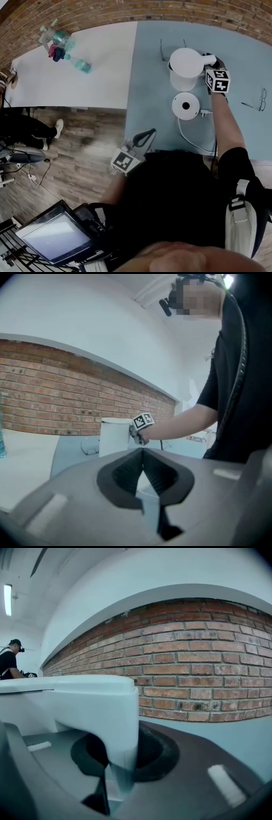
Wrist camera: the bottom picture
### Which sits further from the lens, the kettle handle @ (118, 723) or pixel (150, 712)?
pixel (150, 712)

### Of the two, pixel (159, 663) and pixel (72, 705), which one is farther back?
pixel (159, 663)

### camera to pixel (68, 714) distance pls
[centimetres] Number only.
5.8

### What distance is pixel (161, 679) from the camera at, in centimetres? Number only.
40.8

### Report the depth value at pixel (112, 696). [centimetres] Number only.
6.3

